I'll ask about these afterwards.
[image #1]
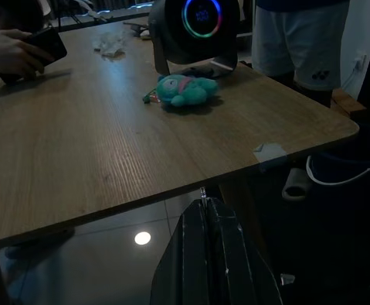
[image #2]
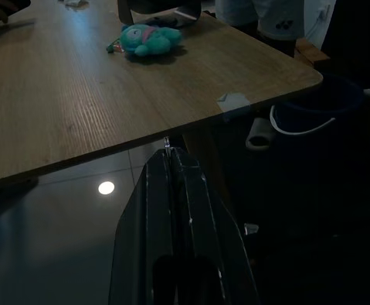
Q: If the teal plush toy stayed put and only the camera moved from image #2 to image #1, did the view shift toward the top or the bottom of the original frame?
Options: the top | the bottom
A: the top
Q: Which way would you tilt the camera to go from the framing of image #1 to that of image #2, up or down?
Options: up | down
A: down
